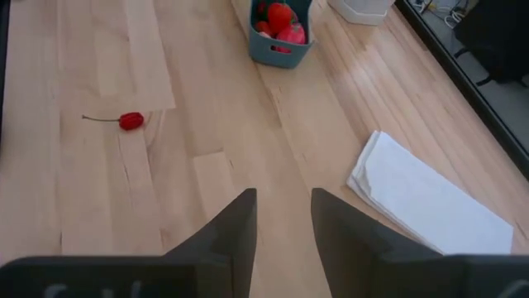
Query: How far is the red tomato @ column 293, row 34 from the fingertips, broken down into sideways, up-down and forward-back?
A. right 3.6 centimeters, up 7.8 centimeters and forward 35.5 centimeters B. left 3.6 centimeters, down 7.8 centimeters and forward 35.5 centimeters C. right 3.6 centimeters, down 7.8 centimeters and forward 35.5 centimeters D. left 3.6 centimeters, up 7.8 centimeters and forward 35.5 centimeters
Result: A
Query: Is the container @ column 285, row 60 less than 80 centimeters from the gripper's fingertips?
A. Yes B. No
Result: A
